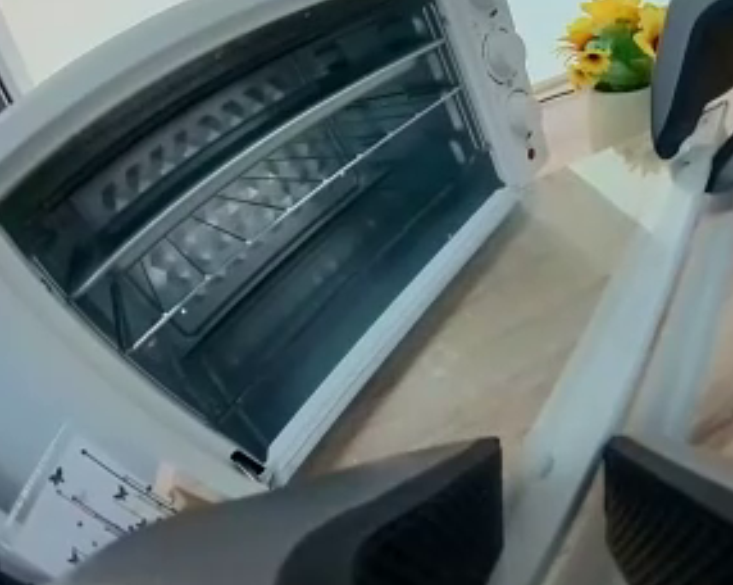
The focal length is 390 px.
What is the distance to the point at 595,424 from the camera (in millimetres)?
97

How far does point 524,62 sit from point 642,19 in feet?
0.392

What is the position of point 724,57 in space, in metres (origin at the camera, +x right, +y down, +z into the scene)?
(0.175, -0.125, 0.119)

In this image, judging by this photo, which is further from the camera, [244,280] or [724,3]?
[244,280]

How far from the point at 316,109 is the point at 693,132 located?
229mm

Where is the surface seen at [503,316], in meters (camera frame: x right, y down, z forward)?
(0.103, 0.021, 0.288)

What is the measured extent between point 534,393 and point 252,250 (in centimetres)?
37.8

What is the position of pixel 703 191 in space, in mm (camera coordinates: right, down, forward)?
(141, -42, 118)

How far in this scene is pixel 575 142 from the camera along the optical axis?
0.422 m

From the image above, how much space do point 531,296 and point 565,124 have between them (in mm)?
344

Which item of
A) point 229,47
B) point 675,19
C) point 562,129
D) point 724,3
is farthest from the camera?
point 562,129

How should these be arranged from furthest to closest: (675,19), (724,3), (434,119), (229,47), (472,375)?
(434,119)
(472,375)
(229,47)
(675,19)
(724,3)

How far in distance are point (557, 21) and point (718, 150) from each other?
3.296ft

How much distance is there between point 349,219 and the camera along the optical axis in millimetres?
530

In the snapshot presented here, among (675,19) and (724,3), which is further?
(675,19)

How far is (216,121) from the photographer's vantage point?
424mm

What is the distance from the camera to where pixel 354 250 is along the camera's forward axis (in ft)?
1.603

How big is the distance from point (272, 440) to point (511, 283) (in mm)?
217

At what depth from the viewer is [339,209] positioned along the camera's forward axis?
1.750ft

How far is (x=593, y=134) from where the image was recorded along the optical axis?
369 millimetres

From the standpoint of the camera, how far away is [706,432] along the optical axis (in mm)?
145

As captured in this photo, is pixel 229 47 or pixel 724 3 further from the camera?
pixel 229 47

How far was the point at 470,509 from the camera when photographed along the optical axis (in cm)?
8.5
